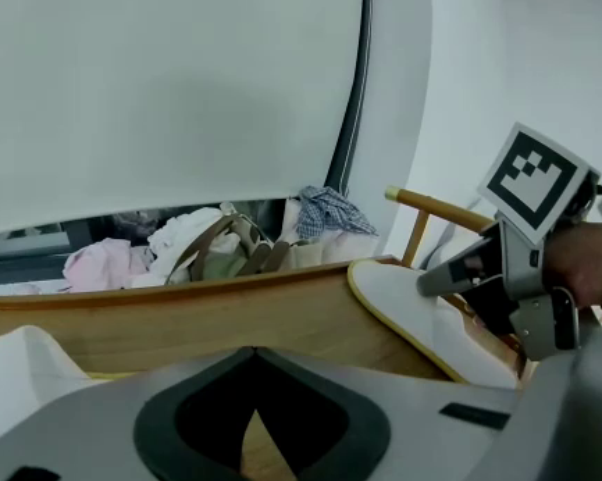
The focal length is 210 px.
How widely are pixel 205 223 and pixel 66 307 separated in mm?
385

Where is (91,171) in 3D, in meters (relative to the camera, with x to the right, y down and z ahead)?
(-0.499, -0.180, 0.339)

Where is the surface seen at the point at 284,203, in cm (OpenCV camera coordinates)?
(-6.4, -14.9, 83.6)

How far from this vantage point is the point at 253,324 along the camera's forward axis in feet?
0.668

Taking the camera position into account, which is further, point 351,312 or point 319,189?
point 319,189

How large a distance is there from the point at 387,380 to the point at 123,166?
61.6cm

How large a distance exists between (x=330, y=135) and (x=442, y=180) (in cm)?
44.7

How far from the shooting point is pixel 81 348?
10.9 centimetres

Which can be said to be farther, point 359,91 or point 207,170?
point 359,91

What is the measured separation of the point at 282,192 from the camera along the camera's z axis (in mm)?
741

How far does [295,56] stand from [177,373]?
74.6 centimetres

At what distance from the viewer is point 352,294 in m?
0.290

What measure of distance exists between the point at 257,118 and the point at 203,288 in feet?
1.735

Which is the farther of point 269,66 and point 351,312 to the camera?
point 269,66

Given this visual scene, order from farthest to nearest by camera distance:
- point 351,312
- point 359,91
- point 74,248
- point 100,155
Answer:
point 359,91
point 74,248
point 100,155
point 351,312

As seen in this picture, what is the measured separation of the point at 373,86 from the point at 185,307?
0.836 metres

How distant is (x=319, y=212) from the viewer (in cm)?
67.3

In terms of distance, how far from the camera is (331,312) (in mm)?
250

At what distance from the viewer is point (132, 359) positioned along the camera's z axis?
126 mm

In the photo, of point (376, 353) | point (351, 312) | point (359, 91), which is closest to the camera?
point (376, 353)

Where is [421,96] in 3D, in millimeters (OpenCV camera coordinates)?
(358, -400, 514)

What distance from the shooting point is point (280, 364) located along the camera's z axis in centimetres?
8.3

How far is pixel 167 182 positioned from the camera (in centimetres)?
48.3
